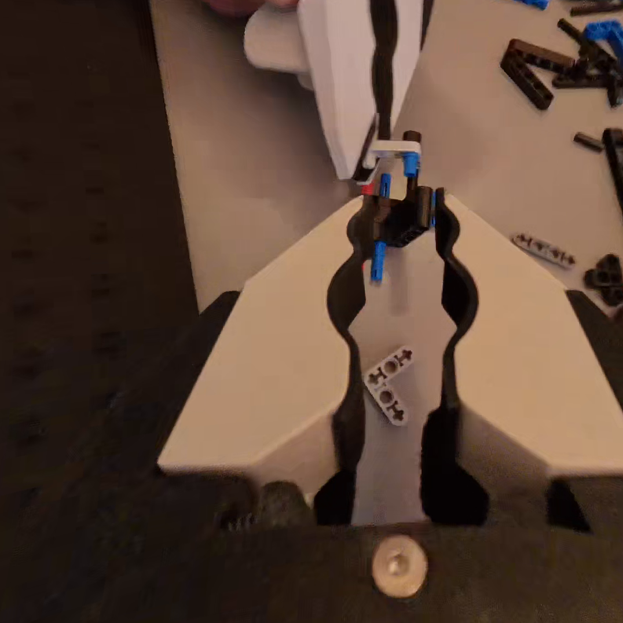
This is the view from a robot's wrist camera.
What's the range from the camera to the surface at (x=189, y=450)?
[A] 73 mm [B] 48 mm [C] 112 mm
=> [A]
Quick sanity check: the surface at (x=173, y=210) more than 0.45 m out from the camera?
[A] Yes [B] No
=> [B]
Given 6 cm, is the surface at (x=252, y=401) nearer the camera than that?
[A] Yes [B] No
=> [B]
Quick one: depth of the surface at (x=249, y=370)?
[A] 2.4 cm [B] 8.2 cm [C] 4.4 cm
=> [B]
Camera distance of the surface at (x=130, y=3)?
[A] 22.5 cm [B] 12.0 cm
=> [A]
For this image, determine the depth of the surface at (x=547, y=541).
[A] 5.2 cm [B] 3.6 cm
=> [A]
